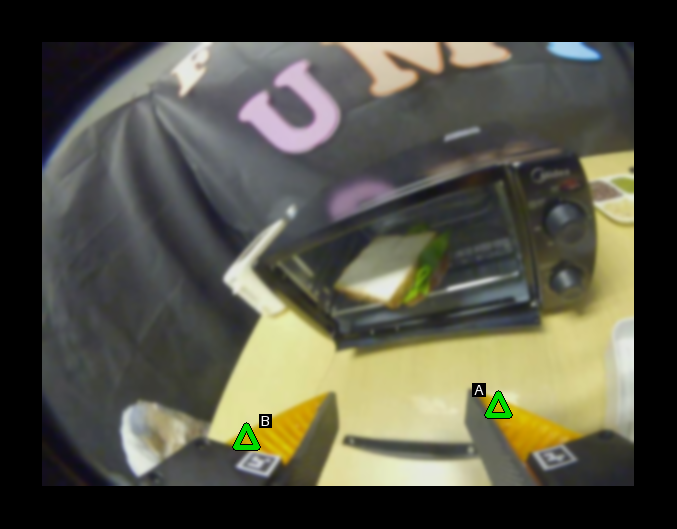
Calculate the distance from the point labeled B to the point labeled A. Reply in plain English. Measured in 3D, the distance from the point labeled B to the point labeled A is 121 mm.
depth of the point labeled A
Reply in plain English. The image puts the point labeled A at a depth of 92 mm.
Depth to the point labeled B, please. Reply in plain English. The range from the camera to the point labeled B is 83 mm.
